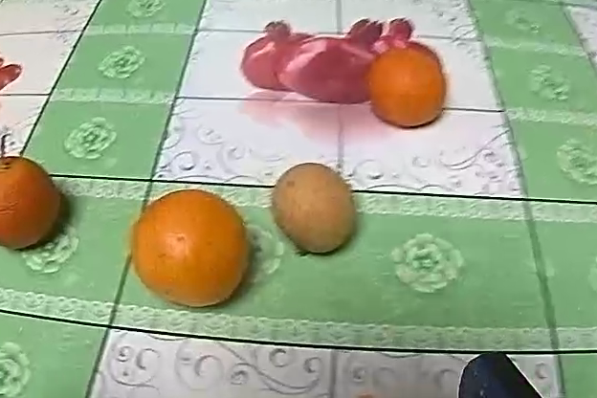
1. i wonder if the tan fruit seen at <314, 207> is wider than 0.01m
yep
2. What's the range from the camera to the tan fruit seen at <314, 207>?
around 0.172m
